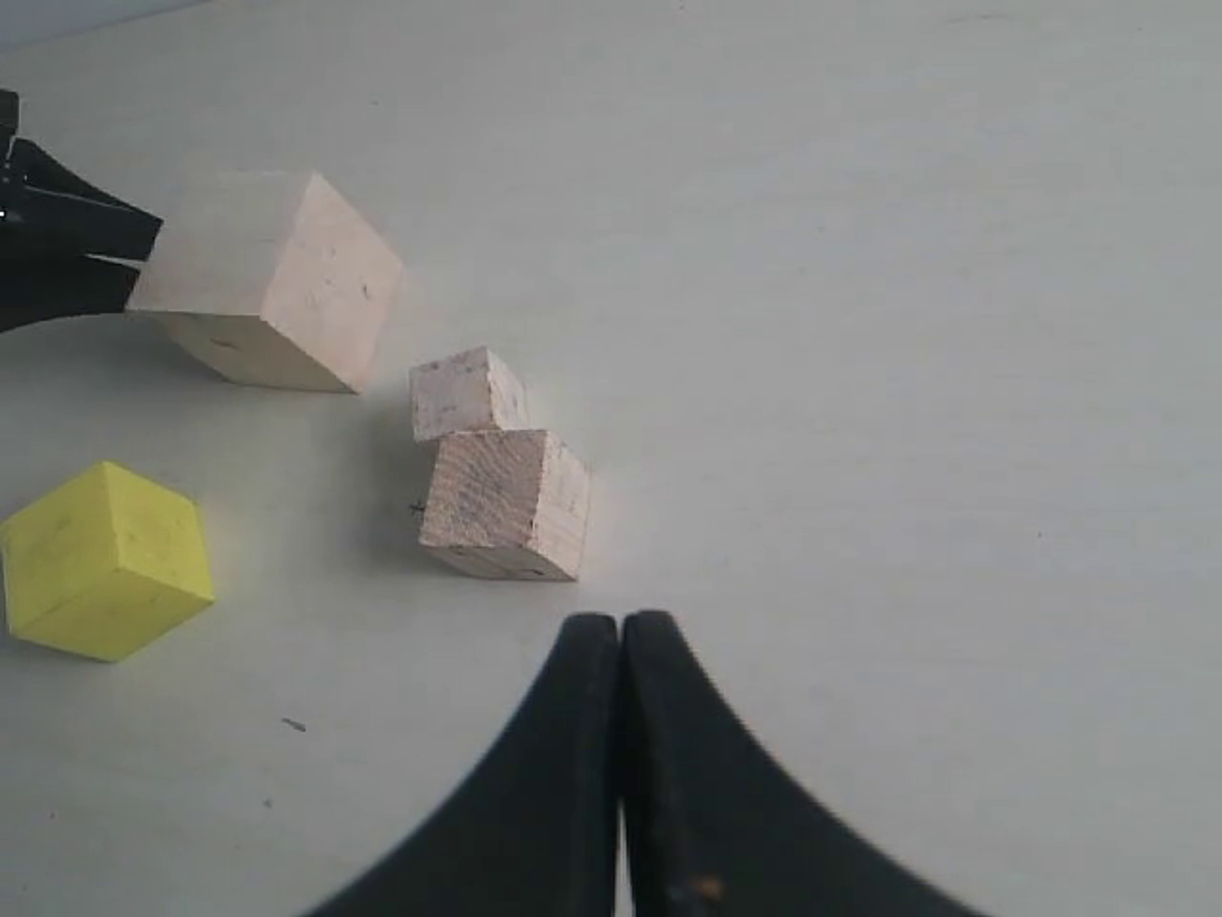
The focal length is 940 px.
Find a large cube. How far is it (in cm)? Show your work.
Pixel: (104, 558)
Endpoints: (55, 490), (146, 642)
Span in pixels = √((146 − 55)² + (642 − 490)²) = 177 px
True span ≈ 8.3 cm
Depth = focal length × true span ÷ span in pixels = 940 × 8.3 ÷ 177 = 44.1 cm
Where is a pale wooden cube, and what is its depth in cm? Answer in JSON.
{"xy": [270, 277], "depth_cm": 40.7}
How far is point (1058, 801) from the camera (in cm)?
30.6
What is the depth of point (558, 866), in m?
0.066
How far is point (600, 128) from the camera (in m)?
0.497
